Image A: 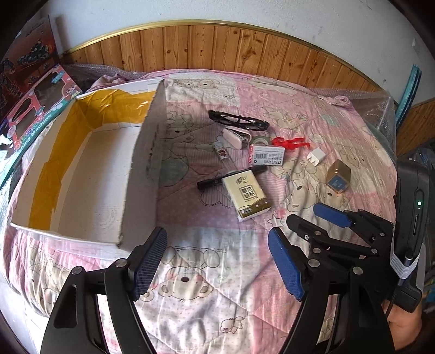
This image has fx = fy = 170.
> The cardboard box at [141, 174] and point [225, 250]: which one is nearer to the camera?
The cardboard box at [141, 174]
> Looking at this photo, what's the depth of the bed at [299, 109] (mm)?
481 millimeters
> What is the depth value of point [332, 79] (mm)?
508 millimeters
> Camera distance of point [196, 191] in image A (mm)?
282 millimeters
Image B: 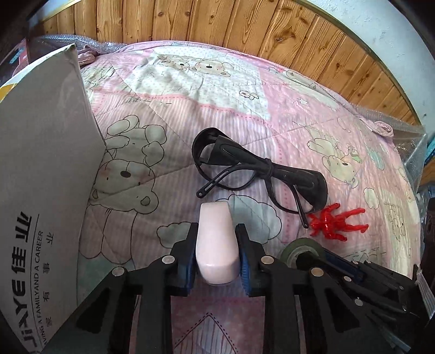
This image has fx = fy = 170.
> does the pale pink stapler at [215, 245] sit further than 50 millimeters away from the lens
Yes
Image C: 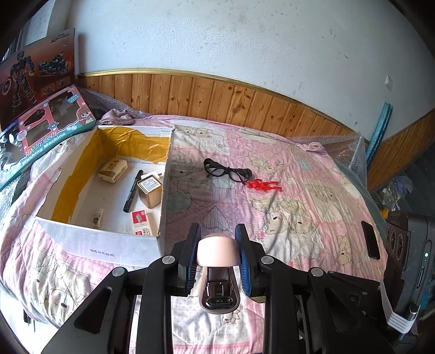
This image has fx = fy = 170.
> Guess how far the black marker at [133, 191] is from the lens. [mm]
369 millimeters
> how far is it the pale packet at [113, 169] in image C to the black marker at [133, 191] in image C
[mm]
90 millimeters
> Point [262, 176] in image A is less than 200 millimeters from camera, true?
No
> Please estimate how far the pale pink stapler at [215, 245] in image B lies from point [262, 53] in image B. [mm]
441 millimeters
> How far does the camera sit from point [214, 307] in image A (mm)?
186 millimeters
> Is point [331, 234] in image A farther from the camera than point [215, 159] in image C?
No
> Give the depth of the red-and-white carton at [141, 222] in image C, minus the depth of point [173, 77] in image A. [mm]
-204 millimeters
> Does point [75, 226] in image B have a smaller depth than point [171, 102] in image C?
Yes
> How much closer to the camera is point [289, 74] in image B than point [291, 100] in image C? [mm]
347 millimeters
